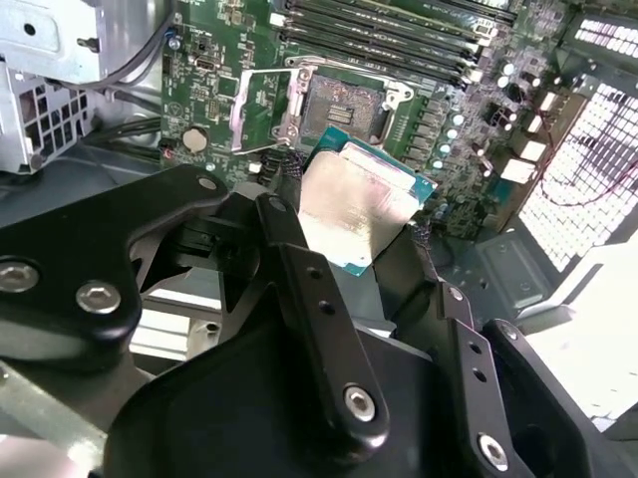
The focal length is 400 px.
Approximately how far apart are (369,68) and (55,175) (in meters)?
0.263

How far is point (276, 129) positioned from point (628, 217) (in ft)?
0.817

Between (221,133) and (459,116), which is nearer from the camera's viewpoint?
(459,116)

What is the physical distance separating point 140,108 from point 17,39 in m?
0.120

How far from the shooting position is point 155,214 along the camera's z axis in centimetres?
8.5

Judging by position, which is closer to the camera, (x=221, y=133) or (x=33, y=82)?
(x=33, y=82)

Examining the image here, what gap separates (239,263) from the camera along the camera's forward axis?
108mm

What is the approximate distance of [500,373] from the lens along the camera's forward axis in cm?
10.3

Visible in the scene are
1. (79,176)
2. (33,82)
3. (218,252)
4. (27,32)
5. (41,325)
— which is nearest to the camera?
(41,325)

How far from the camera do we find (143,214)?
8.3 cm

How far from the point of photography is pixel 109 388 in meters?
0.061

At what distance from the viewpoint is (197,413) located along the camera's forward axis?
0.185 ft

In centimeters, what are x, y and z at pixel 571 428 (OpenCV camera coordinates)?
(5.4, 4.1, 8.3)

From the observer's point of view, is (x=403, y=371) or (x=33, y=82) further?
(x=33, y=82)

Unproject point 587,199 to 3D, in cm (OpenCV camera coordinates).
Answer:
(17.8, -2.5, 25.8)

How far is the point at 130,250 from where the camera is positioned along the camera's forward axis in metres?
0.074

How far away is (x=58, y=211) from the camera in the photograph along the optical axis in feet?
0.240

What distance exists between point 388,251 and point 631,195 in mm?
171

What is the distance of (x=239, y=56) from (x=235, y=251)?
24.0cm

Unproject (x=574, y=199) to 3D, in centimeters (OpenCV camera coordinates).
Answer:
(17.7, -2.6, 27.0)

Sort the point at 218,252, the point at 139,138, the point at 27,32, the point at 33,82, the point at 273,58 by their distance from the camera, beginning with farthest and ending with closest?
the point at 139,138 > the point at 273,58 > the point at 33,82 > the point at 27,32 > the point at 218,252

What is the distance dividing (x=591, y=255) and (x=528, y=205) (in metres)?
0.093

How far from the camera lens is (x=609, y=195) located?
0.789 feet
